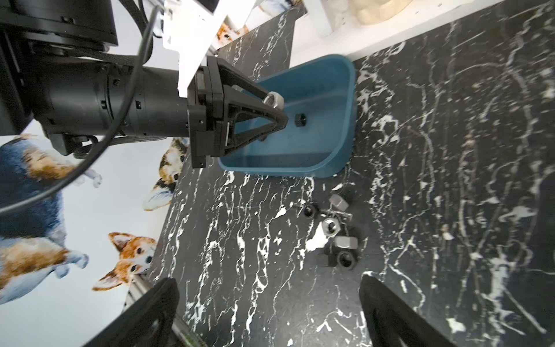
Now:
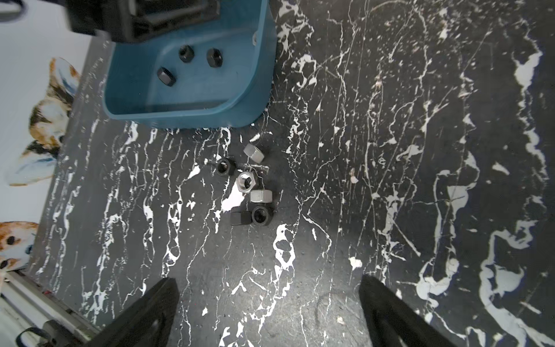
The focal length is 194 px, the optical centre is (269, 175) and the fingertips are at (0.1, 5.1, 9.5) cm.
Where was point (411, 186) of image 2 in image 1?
[522, 251]
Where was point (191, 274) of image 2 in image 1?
[277, 304]
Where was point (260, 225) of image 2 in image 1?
[345, 269]
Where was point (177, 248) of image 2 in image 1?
[265, 278]
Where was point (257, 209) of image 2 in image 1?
[342, 254]
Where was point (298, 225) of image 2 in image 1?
[385, 274]
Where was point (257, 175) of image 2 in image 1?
[340, 222]
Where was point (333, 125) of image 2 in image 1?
[419, 180]
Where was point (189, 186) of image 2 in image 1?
[276, 224]
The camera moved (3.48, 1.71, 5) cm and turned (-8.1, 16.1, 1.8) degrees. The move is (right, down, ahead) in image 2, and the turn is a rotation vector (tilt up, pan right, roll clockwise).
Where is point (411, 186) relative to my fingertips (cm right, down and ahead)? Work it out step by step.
In image 1: (522, 251)
Lens distortion: small, but non-square pixels can throw off triangulation
Depth ≈ 17.5 cm
Right of the camera = (x − centre x) × depth ÷ focal length = (411 − 269) × 17.5 ÷ 194 = 12.8 cm
Down from the camera = (y − centre y) × depth ÷ focal length = (186 − 175) × 17.5 ÷ 194 = 1.0 cm
From the fingertips = (right, down, depth) − fingertips = (12.8, 1.0, 17.5) − (0.1, 5.1, 9.5) = (12.7, -4.1, 8.0) cm
Between the fingers? no
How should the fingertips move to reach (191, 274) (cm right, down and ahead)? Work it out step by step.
In image 1: (277, 304)
Lens distortion: small
With the camera's turn undone = (277, 304) rotated by (8.1, -16.1, -1.8) degrees = (227, 271)
Disparity in x = 227 − 191 = 36 px
Pixels from centre = 227 − 269 = -42 px
Depth = (focal length × move right − pixels from centre × move ahead) ÷ disparity = (194 × 3.48 − (-42) × 5) ÷ 36 = (675.12 − (-210)) ÷ 36 = 885.12 ÷ 36 = 24.6 cm
Right of the camera ≈ -9.9 cm
Down from the camera ≈ 11.6 cm
From the fingertips = (right, down, depth) − fingertips = (-9.9, 11.6, 24.6) − (0.1, 5.1, 9.5) = (-10.0, 6.5, 15.1) cm
Between the fingers? no
